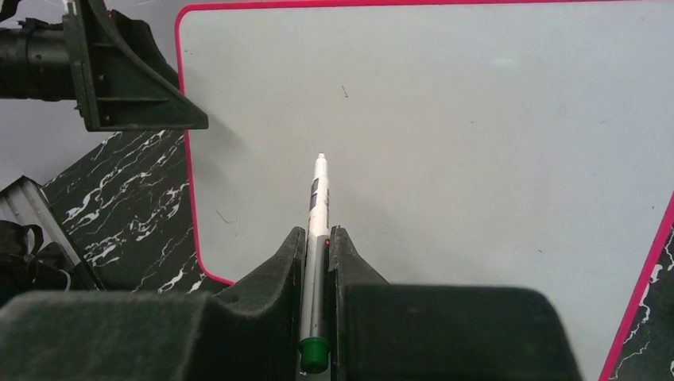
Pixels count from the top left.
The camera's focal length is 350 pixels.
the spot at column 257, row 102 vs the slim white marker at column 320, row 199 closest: the slim white marker at column 320, row 199
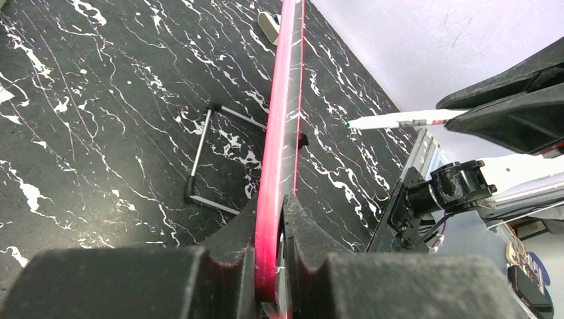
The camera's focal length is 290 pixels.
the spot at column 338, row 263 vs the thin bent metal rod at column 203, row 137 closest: the spot at column 338, row 263
